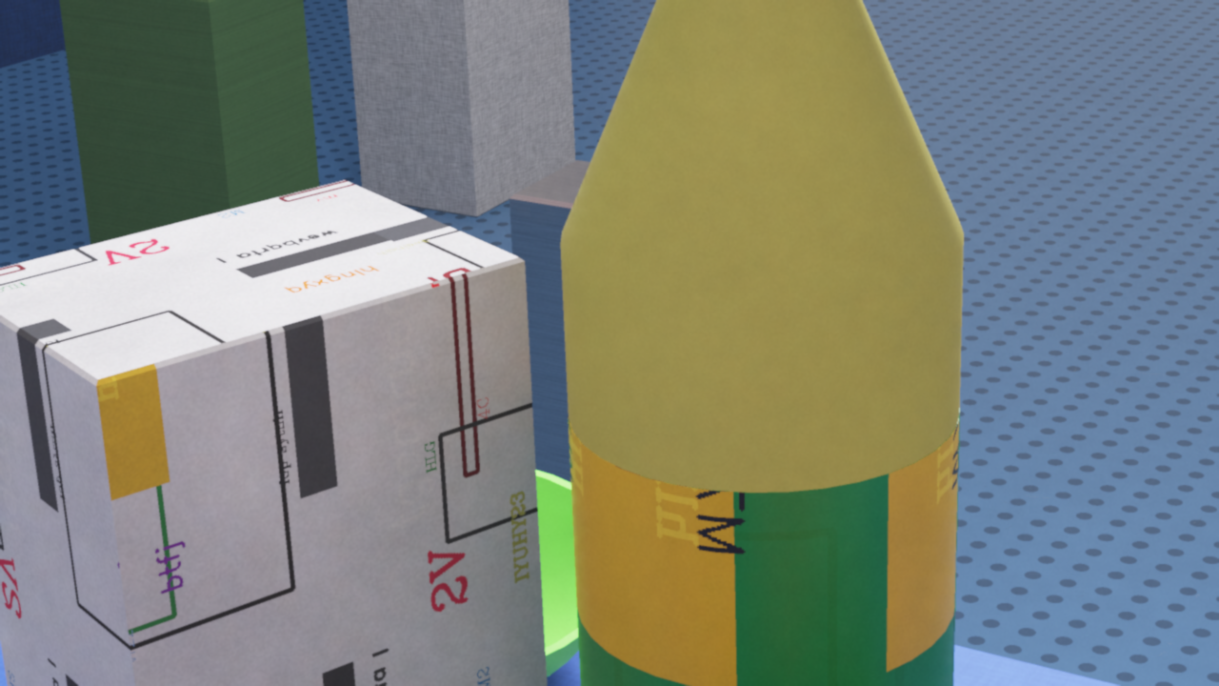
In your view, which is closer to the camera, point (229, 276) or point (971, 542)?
point (229, 276)

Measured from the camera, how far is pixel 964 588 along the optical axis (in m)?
2.315

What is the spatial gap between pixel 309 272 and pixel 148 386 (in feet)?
0.164

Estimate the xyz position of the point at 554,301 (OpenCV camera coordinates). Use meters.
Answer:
(-0.055, -0.041, 2.330)

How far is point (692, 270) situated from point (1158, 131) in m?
3.388

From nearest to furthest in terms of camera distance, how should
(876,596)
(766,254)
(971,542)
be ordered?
(766,254) < (876,596) < (971,542)

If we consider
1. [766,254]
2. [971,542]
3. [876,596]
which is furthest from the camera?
[971,542]

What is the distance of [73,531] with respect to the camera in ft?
1.397

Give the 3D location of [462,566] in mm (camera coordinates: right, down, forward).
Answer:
(-29, 44, 460)

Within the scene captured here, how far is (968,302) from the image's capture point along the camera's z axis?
3024 millimetres

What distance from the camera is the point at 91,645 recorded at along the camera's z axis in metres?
0.434

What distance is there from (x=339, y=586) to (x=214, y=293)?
60 millimetres

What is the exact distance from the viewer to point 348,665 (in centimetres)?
45.0

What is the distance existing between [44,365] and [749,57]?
13.7 cm

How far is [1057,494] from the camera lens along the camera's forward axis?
2499 millimetres

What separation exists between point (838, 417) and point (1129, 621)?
6.234 feet

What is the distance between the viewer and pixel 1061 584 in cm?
231.5

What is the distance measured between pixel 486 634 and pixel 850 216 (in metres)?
0.122

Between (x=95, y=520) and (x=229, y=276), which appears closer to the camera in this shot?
(x=95, y=520)

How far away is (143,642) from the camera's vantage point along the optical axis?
419 mm

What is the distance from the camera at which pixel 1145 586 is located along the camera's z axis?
7.562 ft

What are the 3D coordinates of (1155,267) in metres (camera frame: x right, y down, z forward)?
(0.732, -0.101, 3.118)
